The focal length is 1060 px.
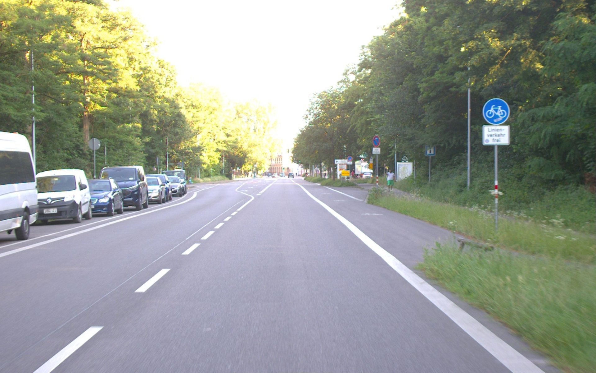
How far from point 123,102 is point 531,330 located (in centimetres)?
6908

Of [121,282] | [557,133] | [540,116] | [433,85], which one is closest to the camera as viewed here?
[121,282]

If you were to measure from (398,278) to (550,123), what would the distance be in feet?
87.8

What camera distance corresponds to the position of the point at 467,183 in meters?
53.2

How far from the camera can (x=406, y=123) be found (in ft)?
254

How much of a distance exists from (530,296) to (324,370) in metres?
3.02

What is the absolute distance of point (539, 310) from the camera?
31.3 ft

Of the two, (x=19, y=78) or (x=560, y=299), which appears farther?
(x=19, y=78)

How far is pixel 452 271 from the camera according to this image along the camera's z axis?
14301 millimetres

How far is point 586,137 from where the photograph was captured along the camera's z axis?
3901 cm

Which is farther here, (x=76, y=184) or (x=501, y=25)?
(x=501, y=25)

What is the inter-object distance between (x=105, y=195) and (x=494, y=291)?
29.4 metres

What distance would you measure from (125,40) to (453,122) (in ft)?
91.6

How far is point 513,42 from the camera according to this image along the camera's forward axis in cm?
3883

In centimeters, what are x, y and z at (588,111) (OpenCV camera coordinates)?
(922, -224, 3354)

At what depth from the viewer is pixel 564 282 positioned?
441 inches

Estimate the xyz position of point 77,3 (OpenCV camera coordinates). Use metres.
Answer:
(-12.35, -10.01, 60.03)

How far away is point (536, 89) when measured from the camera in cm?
4844

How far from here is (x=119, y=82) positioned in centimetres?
7886

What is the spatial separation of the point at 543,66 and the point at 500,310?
30.2 metres

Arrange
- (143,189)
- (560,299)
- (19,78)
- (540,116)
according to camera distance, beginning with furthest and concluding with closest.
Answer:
1. (19,78)
2. (143,189)
3. (540,116)
4. (560,299)

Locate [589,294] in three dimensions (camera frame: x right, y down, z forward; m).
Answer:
(2.78, 1.05, 10.05)

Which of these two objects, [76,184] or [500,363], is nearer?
[500,363]
